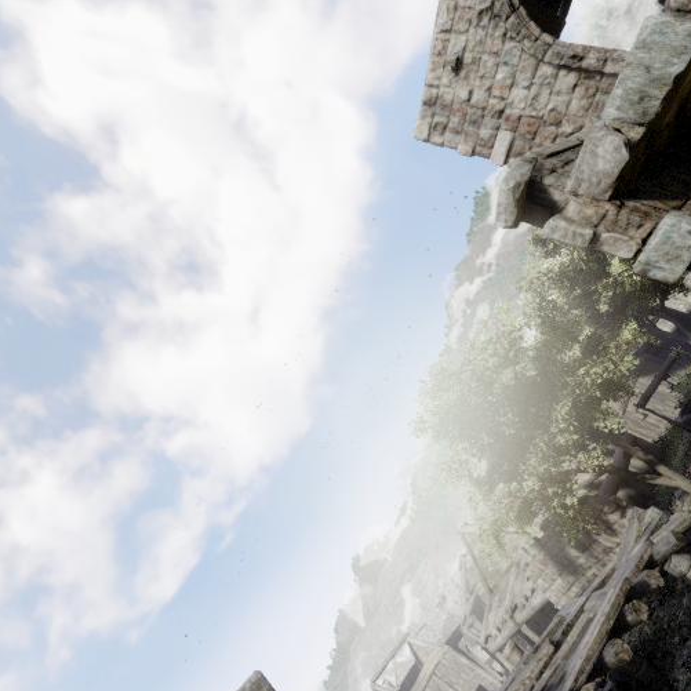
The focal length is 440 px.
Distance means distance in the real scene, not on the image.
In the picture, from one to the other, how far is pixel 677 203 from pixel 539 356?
22.3 feet

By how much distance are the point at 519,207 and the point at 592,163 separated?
2.36ft

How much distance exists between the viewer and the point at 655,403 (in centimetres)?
2424

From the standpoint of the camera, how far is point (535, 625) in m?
22.5

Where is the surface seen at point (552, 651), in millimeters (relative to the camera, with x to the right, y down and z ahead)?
(3763, 5608, 7859)

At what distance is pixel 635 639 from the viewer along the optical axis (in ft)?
36.2

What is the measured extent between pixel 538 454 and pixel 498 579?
52.4ft

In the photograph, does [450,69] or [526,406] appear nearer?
[450,69]

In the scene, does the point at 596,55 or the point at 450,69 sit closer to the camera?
the point at 596,55

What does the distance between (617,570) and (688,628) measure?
9.81ft

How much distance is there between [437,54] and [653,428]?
70.2ft

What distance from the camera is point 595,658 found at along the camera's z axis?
6126 millimetres

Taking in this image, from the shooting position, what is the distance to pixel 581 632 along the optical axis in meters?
7.80

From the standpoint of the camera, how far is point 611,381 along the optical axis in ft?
41.9

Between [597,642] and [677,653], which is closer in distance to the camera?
[597,642]

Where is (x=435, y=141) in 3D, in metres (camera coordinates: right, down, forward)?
(2.19, -4.98, 11.33)

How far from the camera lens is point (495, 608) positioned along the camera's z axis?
22.2 m

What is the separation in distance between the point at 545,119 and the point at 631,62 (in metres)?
6.14

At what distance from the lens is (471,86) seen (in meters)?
10.3

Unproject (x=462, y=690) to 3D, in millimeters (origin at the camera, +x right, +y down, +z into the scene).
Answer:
(8682, 25700, 31561)

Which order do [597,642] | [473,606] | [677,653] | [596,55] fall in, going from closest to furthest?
[597,642] → [596,55] → [677,653] → [473,606]

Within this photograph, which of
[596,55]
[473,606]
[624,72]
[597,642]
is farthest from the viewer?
[473,606]

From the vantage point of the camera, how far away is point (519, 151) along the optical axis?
33.5ft
